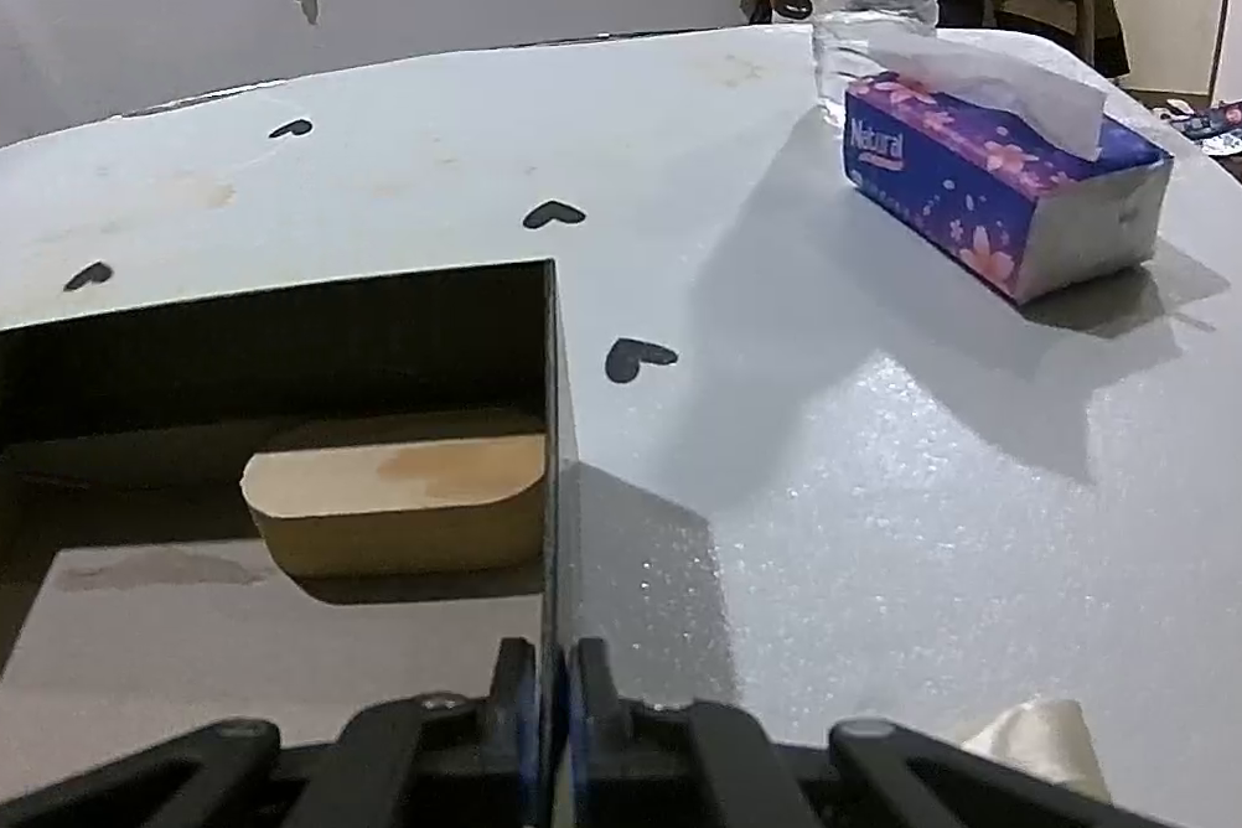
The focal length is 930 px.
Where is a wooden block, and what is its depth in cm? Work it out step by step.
Pixel: (398, 492)
Edge pixels: (392, 443), (402, 577)
Span in pixels = √((402 - 392)² + (577 - 443)²) = 134 px
Actual span ≈ 3.5 cm
Depth = focal length × actual span / span in pixels = 930 × 3.5 / 134 = 24.3 cm
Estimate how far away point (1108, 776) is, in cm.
17.2
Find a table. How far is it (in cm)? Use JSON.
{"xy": [912, 443], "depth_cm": 26.3}
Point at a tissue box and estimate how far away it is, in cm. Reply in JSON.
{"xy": [1005, 195], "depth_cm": 29.0}
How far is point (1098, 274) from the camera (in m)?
0.31
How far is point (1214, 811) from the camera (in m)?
0.16
